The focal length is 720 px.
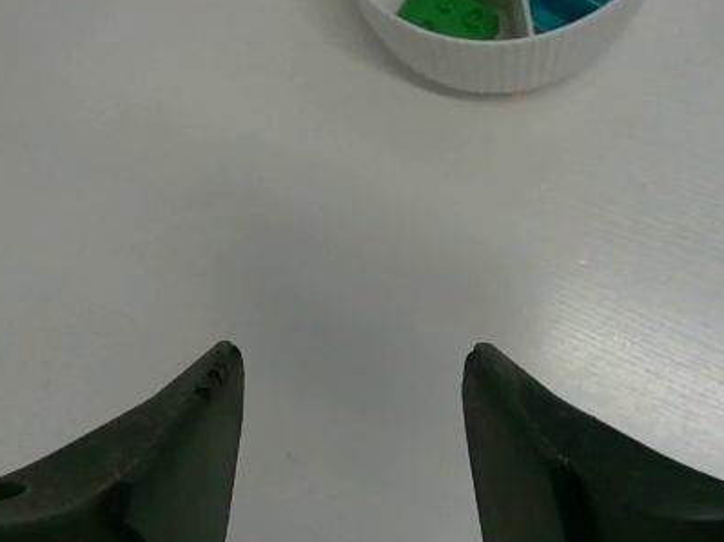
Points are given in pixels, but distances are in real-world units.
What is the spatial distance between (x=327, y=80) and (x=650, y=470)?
1.082ft

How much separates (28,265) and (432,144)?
0.24m

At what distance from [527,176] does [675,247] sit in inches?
3.12

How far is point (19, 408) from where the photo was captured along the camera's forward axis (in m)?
0.40

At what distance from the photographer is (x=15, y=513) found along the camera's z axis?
0.07m

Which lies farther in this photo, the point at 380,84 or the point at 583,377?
the point at 380,84

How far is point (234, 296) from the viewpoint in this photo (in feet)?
1.26

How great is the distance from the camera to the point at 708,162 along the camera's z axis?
344 mm

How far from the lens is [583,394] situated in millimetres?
349

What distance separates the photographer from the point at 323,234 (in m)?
0.38

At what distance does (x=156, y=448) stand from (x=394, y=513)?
0.29m

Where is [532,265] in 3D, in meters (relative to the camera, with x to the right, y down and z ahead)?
(0.085, -0.003, 0.357)

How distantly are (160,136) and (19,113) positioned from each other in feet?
0.30

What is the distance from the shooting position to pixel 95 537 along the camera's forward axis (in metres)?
0.07

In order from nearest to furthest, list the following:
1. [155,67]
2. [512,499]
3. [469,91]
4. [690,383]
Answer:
[512,499] < [690,383] < [469,91] < [155,67]

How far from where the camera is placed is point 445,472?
359mm

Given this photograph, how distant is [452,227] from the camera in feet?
1.20

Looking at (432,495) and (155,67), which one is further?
(155,67)

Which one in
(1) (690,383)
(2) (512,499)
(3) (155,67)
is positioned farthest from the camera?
(3) (155,67)

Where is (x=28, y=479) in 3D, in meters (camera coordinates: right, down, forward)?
(-0.037, 0.023, 0.080)

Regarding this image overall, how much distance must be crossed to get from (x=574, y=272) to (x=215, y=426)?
10.67 inches

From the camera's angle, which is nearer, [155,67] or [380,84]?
[380,84]

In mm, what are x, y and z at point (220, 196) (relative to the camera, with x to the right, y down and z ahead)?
(-77, -41, 390)
